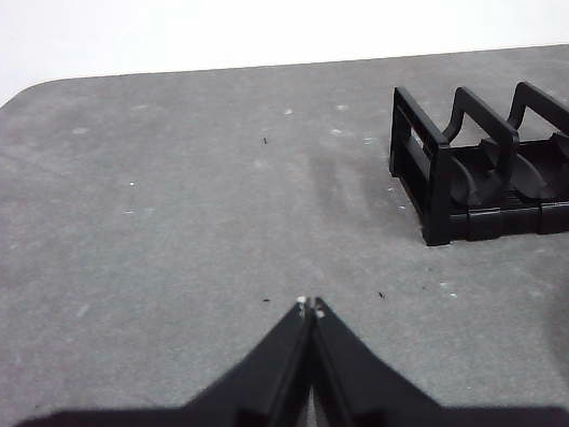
[INFO] the surface at (241,51) observed depth: 74.7 cm.
[INFO] camera-nearest of the surface at (535,28) and the surface at (507,141): The surface at (507,141).
[INFO] proximity winner the surface at (444,299) vs the surface at (349,2): The surface at (444,299).
[INFO] the surface at (444,299) ↔ the surface at (535,28) distance: 63.0 cm.
[INFO] Euclidean distance the surface at (254,118) to the surface at (241,51): 22.6 cm.
[INFO] depth at the surface at (254,118): 56.9 cm.
[INFO] range the surface at (507,141) to the surface at (349,2): 47.6 cm.
